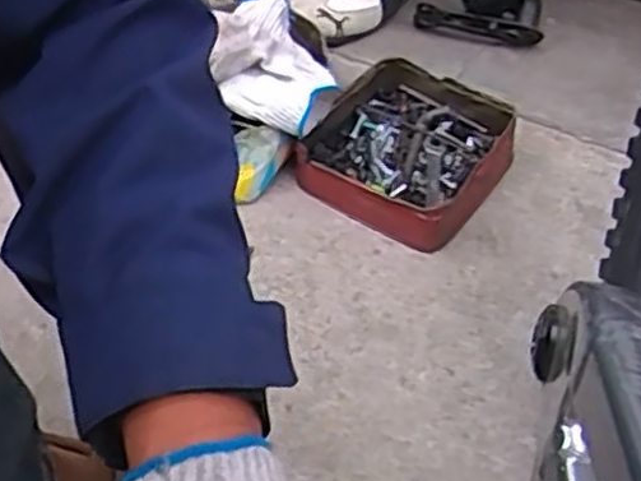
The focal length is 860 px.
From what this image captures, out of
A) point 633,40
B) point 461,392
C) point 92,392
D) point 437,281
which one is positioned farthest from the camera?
point 633,40

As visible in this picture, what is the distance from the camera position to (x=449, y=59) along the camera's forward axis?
3.011 feet

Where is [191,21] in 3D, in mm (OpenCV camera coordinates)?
(-54, -92, 357)

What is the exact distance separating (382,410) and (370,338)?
2.46 inches

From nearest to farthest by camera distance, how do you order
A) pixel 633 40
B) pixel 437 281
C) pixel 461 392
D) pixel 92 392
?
pixel 92 392, pixel 461 392, pixel 437 281, pixel 633 40

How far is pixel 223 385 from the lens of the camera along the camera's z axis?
0.297 meters

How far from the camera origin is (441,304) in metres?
0.698

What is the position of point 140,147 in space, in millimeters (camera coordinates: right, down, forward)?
(-68, -35, 325)

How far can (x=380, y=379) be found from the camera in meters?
0.658

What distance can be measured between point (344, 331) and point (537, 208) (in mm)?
210

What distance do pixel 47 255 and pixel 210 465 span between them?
106mm

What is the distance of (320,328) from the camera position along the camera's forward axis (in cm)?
68.8

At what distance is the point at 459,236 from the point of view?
0.737 m

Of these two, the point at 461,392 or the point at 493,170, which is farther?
the point at 493,170

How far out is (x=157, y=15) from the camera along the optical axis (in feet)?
1.137

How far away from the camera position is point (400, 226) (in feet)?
2.390

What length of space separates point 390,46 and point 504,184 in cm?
24.3

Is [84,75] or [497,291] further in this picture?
[497,291]

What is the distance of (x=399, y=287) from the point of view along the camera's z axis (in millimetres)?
713

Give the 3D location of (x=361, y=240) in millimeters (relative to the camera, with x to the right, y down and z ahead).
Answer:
(35, 0, 752)

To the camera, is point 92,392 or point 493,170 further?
point 493,170

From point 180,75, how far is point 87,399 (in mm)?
131

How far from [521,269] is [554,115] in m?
0.195
